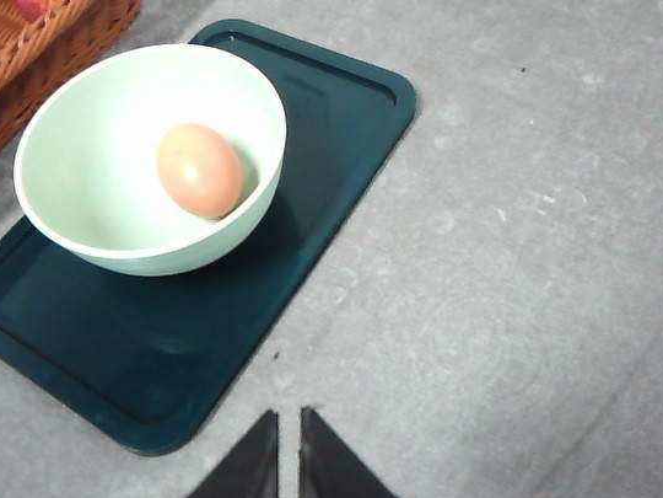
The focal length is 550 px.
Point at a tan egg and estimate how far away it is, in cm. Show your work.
Position in the image: (200, 167)
Endpoints: (200, 124), (200, 217)
Span in the image = 217 − 124 = 93 px
Actual span ≈ 4.8 cm
Distance from the camera = focal length × actual span / span in the image = 550 × 4.8 / 93 = 28.4 cm
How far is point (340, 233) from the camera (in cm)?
31.0
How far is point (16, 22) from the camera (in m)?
0.417
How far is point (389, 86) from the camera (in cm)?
34.4
